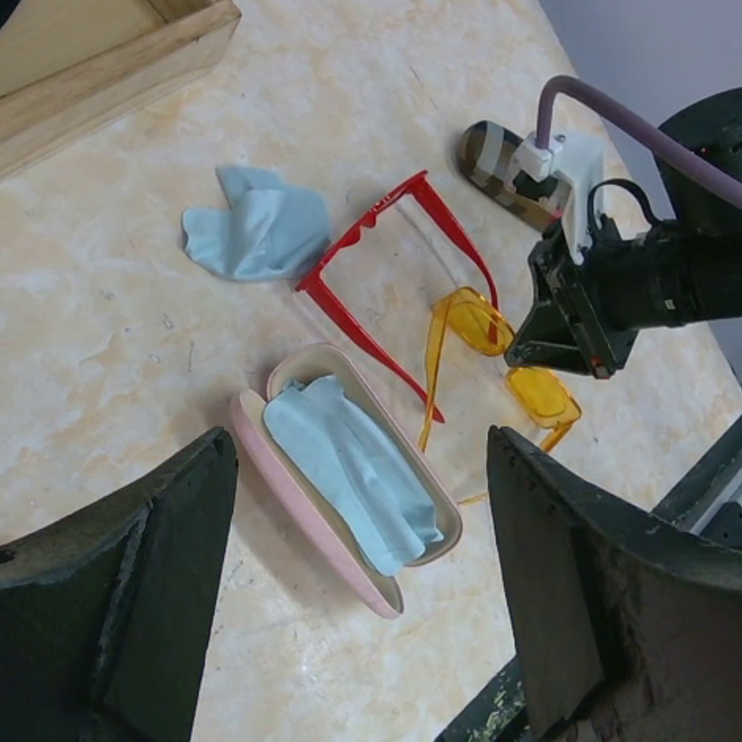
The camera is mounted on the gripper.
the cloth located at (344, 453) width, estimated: 55 mm
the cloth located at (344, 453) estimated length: 134 mm
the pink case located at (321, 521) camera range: 336 mm
